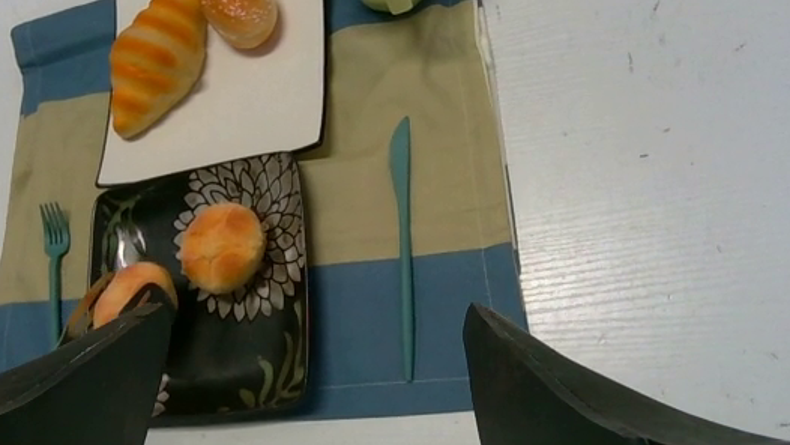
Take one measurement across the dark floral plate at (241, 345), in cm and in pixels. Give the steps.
Actual span ≈ 19.2 cm
Edges: (190, 172), (212, 416)
Apparent span = √((212 - 190)² + (416 - 172)²) = 245 px
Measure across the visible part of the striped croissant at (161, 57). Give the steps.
Actual span ≈ 7.2 cm
Edges: (128, 27), (193, 87)
Apparent span = √((193 - 128)² + (87 - 27)²) = 88 px
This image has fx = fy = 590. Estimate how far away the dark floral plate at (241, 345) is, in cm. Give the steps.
Depth = focal length × actual span / apparent span = 590 × 19.2 / 245 = 46.2 cm
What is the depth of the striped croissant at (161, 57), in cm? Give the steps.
Depth = focal length × actual span / apparent span = 590 × 7.2 / 88 = 48.3 cm
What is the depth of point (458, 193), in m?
0.411
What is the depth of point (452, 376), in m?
0.384
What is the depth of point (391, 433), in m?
0.390
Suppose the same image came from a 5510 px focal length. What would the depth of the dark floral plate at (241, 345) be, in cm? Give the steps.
Depth = focal length × actual span / apparent span = 5510 × 19.2 / 245 = 431.8 cm
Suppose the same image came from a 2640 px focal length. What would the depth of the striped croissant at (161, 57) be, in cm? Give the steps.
Depth = focal length × actual span / apparent span = 2640 × 7.2 / 88 = 216.0 cm
